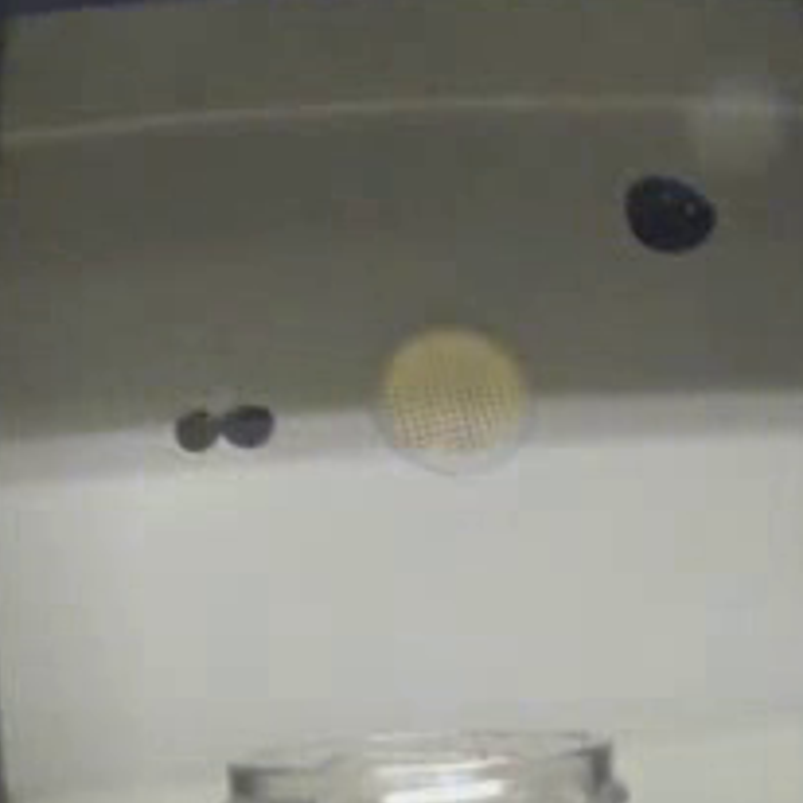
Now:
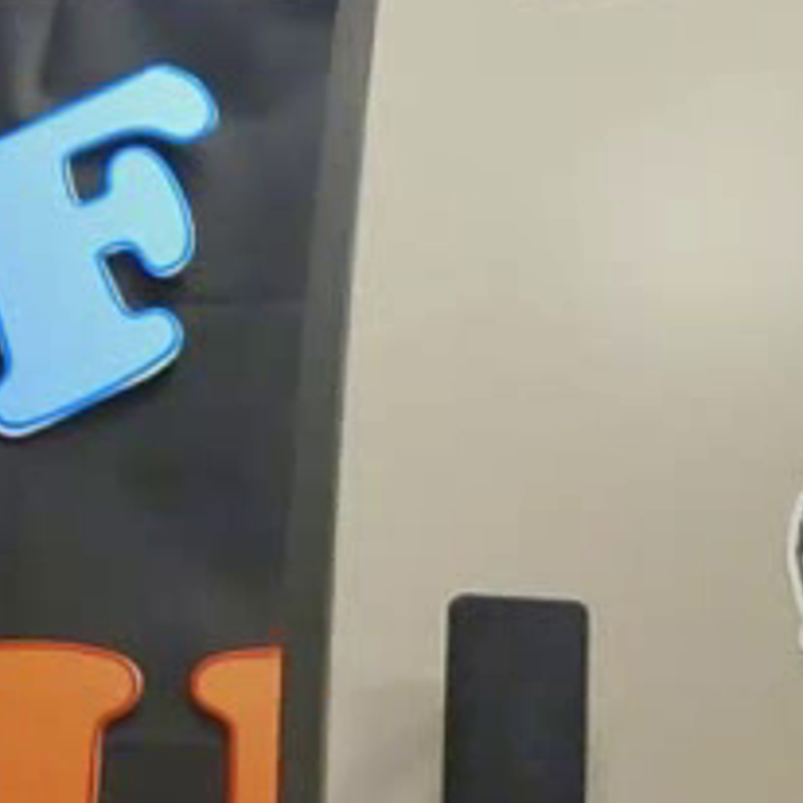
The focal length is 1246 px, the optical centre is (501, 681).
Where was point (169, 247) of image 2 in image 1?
out of view
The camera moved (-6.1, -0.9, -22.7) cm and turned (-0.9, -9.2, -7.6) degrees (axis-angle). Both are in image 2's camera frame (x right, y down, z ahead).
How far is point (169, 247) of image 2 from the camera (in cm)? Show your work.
Match in image 1: out of view, so can't triangulate
Depth ~ 88.9 cm
